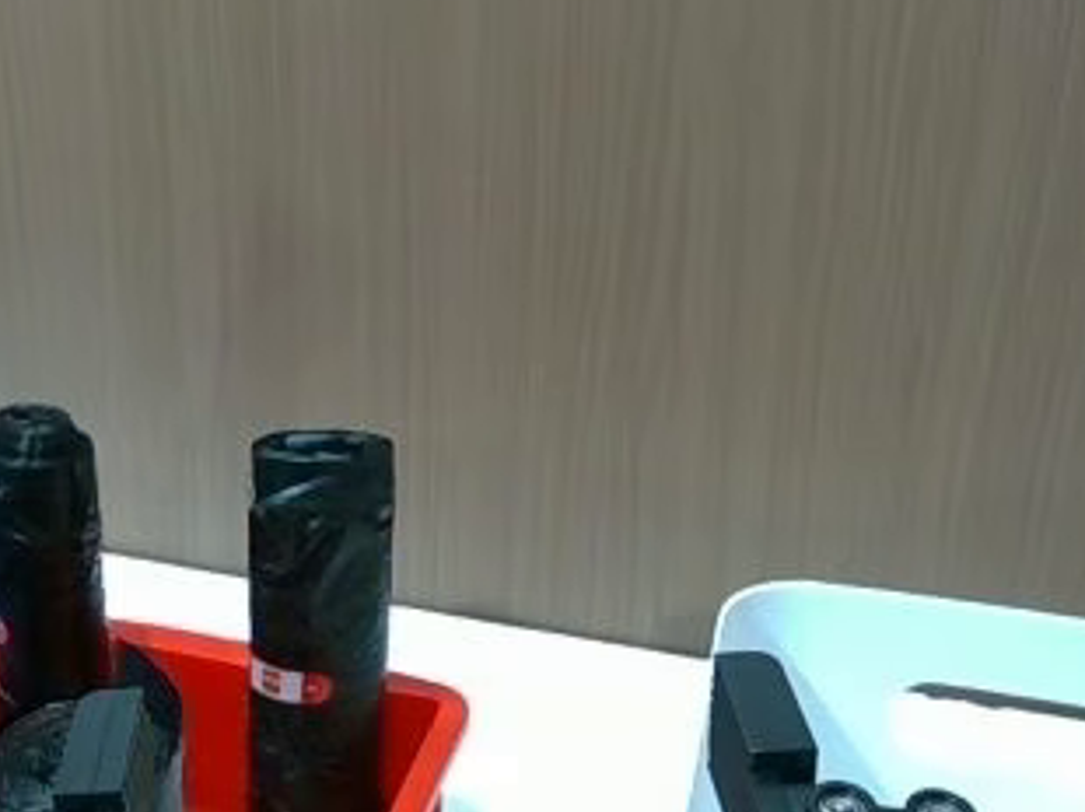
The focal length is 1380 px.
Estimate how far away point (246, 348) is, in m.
0.64
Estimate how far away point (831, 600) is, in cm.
44.6
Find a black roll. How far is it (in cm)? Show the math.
Location: (323, 491)
Edges: (253, 682), (383, 682)
Size in the image = 383 - 253 = 130 px
Physical size ≈ 4.1 cm
Distance = focal length × physical size / size in the image = 1380 × 4.1 / 130 = 43.5 cm
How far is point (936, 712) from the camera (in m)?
0.45
